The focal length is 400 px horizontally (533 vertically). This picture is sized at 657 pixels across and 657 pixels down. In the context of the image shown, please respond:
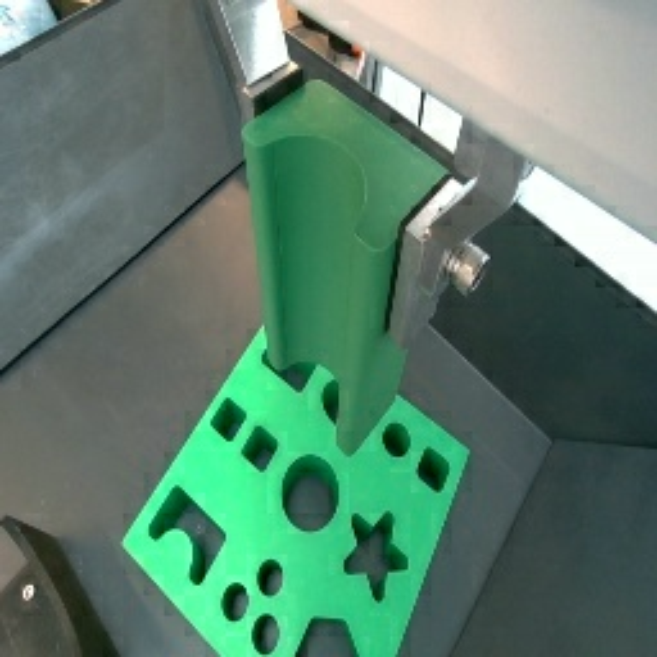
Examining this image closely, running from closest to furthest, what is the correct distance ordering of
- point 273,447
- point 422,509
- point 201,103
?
point 422,509 → point 273,447 → point 201,103

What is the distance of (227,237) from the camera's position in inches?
21.32

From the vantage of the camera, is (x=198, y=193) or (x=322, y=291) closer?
(x=322, y=291)

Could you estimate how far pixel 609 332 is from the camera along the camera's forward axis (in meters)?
0.356

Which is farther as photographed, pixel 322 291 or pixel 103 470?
pixel 103 470

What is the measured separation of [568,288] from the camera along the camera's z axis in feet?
1.215

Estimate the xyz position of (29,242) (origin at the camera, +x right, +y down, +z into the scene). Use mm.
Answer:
(-339, -75, 460)

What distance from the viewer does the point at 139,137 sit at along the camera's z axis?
1.697 ft

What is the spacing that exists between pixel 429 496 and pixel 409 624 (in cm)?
9.3

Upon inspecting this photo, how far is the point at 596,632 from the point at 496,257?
0.254 metres

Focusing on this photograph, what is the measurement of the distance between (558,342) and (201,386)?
378 mm

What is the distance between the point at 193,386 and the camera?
456 mm

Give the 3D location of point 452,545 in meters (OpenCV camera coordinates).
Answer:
(0.131, 0.162, 0.397)

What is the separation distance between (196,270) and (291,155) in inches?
16.16

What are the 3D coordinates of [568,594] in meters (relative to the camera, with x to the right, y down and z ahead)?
(0.206, 0.167, 0.331)

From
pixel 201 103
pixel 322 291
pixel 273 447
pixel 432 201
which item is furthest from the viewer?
pixel 201 103

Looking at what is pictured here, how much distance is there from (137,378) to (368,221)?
41.7 centimetres

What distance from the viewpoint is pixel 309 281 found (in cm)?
16.7

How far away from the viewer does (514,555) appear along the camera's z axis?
381 mm

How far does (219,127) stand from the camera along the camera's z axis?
572mm

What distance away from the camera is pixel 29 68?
1.498 ft

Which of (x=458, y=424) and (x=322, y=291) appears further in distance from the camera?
(x=458, y=424)

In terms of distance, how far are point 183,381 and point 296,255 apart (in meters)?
0.338
